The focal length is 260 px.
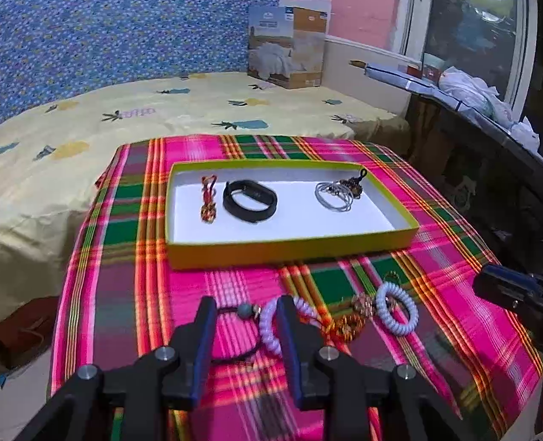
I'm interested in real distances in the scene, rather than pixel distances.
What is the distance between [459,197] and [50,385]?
1.636 meters

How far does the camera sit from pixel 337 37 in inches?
52.11

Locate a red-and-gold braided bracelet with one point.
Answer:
(207,199)

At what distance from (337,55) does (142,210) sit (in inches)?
62.11

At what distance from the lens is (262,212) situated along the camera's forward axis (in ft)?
0.928

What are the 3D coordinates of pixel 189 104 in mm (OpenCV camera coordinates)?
(-307, -456, 908)

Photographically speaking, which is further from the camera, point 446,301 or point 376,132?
point 376,132

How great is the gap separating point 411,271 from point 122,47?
1.480 meters

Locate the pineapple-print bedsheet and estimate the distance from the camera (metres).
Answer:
[36,165], 0.448 metres

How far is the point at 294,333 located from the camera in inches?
3.61

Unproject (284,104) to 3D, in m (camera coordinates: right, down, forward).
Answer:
(0.065, -0.503, 1.053)

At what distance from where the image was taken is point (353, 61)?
706 mm

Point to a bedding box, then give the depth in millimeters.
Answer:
[287,48], 1234 millimeters

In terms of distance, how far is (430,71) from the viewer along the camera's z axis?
683 mm

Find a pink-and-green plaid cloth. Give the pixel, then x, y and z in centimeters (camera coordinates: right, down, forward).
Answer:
(441, 250), at (24.0, 3.8, 31.2)

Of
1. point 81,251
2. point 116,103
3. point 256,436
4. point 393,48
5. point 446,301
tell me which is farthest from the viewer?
point 393,48

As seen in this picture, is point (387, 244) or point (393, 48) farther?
point (393, 48)

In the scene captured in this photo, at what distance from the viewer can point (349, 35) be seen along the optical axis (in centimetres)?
127.8

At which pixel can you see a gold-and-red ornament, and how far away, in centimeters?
(353, 318), 20.5 centimeters

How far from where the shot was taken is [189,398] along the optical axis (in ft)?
0.192

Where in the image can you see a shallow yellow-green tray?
(291, 248)

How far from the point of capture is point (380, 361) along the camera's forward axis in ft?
0.590

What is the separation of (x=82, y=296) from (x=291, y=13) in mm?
1522
